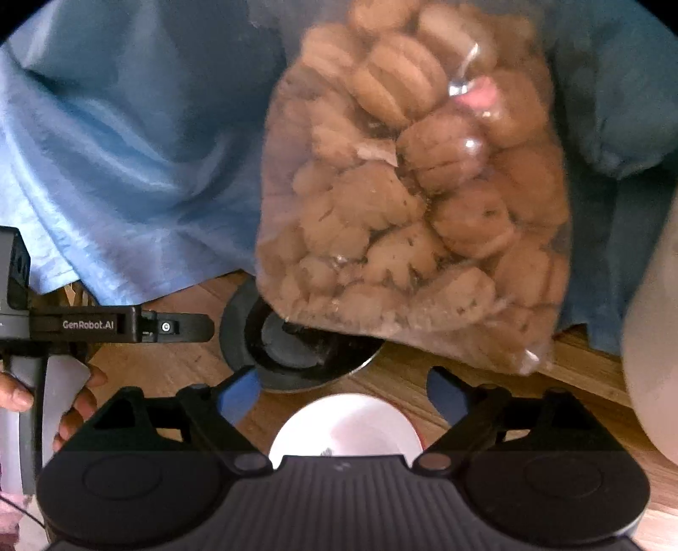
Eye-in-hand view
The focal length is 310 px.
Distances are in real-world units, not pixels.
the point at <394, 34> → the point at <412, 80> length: 17 millimetres
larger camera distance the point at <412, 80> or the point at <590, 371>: the point at <590, 371>
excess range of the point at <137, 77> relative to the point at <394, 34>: 115 millimetres
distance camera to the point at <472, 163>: 85 millimetres
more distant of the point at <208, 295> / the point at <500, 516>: the point at <208, 295>
